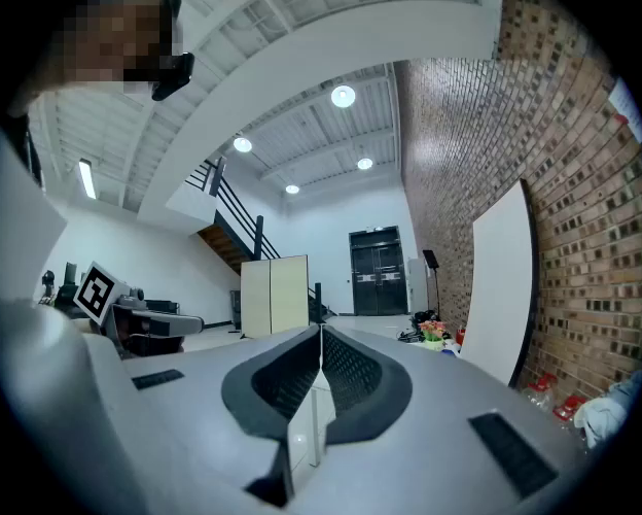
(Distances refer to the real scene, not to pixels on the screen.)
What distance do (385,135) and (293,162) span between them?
11.151ft

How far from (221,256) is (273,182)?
13.958 feet

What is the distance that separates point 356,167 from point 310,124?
9.006 feet

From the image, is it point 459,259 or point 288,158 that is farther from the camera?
point 288,158

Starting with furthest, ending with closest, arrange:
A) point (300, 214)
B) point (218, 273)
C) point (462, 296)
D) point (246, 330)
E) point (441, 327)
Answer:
1. point (300, 214)
2. point (218, 273)
3. point (246, 330)
4. point (462, 296)
5. point (441, 327)

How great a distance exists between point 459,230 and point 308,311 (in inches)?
111.89

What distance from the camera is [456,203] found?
1706 millimetres

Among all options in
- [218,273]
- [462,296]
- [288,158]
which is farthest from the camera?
[288,158]

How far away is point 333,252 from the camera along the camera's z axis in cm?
624.1

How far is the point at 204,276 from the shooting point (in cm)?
373.7

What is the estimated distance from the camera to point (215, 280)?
4.039 meters

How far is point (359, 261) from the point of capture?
19.391 feet

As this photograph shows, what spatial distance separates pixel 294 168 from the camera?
5866mm

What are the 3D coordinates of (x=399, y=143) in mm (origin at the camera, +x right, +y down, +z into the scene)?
(2590, -3721, 4048)

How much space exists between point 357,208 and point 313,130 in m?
3.374

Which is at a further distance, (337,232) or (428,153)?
(337,232)

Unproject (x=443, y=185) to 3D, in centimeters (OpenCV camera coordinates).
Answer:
(198.7, -114.0, 196.7)

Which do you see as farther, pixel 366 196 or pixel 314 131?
pixel 366 196

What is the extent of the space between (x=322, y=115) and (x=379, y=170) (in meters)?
3.200

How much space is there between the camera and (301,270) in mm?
3008

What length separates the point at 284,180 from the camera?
259.01 inches

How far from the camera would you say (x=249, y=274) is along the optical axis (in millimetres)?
3437

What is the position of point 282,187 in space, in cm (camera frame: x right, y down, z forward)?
(-189.5, -339.1, 706.5)
